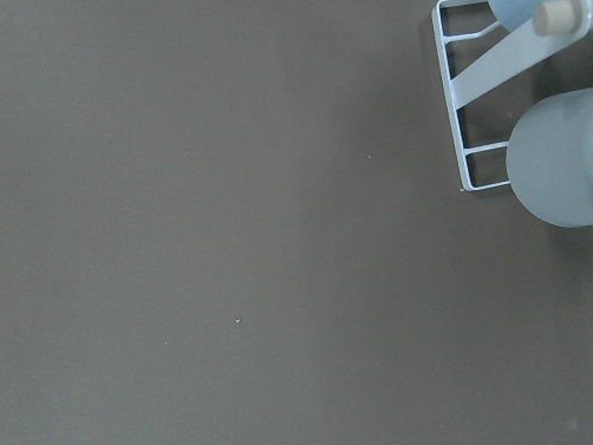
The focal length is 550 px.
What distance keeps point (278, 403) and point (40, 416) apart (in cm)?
16.1

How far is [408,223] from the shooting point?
38.2 centimetres

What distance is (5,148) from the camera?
379 mm

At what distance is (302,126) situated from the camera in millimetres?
381

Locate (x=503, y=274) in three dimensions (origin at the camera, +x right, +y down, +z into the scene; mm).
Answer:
(147, 37, 383)

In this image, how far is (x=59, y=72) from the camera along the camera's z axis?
1.241ft

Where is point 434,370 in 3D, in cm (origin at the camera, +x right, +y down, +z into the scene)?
(9.8, 10.5, 38.4)

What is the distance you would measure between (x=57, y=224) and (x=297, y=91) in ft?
0.611

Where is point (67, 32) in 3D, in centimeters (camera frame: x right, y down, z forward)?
(-15.3, -12.7, 37.8)

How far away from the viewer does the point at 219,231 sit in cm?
38.1

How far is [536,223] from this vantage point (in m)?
0.383

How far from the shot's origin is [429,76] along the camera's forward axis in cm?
38.0

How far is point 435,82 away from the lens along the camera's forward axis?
381 mm

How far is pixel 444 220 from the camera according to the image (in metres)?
0.382

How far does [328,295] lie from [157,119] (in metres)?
0.168

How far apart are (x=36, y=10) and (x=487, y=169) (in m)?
0.326

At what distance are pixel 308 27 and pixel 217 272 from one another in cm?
17.9

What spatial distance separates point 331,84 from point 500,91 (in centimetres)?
11.9
